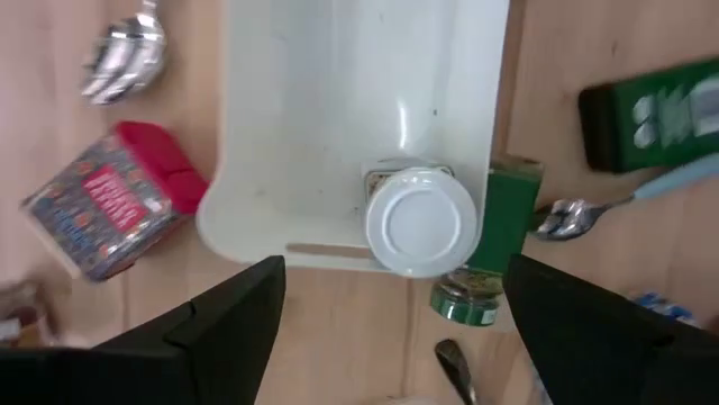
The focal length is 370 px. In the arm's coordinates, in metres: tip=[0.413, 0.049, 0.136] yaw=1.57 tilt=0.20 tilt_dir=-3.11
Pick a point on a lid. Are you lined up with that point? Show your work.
Lid: pixel (420, 218)
Going straight down, the gripper lands at: (389, 240)
Error right in the picture ≈ 0.012 m
Error up in the picture ≈ 0.009 m
Picture right, in the arm's axes = (cos(yaw), sin(yaw)) = (cos(1.57), sin(1.57)) = (0.001, 1.000)
Picture up, in the arm's axes = (-sin(yaw), cos(yaw)) = (-1.000, 0.001)
Move = error right * picture right + error up * picture up = 0.012 * (0.001, 1.000) + 0.009 * (-1.000, 0.001) = (-0.009, 0.012) m
Goal = tip + move = (0.413, 0.049) + (-0.009, 0.012) = (0.404, 0.061) m
Distance to move = sqrt((-0.009)^2 + 0.012^2) = 0.015 m
Lined up (within 0.02 m)? 0.015 < 0.02, so yes
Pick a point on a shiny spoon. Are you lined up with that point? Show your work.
Shiny spoon: pixel (565, 219)
Going straight down, the gripper lands at: (389, 240)
Error right in the picture ≈ 0.126 m
Error up in the picture ≈ -0.011 m (measured in the arm's xy plane; from this camera angle, the point appears above the landing spot)
Picture right, in the arm's axes = (cos(yaw), sin(yaw)) = (cos(1.57), sin(1.57)) = (0.001, 1.000)
Picture up, in the arm's axes = (-sin(yaw), cos(yaw)) = (-1.000, 0.001)
Move = error right * picture right + error up * picture up = 0.126 * (0.001, 1.000) + (-0.011) * (-1.000, 0.001) = (0.011, 0.126) m
Goal = tip + move = (0.413, 0.049) + (0.011, 0.126) = (0.424, 0.175) m
Distance to move = sqrt(0.011^2 + 0.126^2) = 0.126 m
Lined up (within 0.02 m)? 0.126 >= 0.02, so no
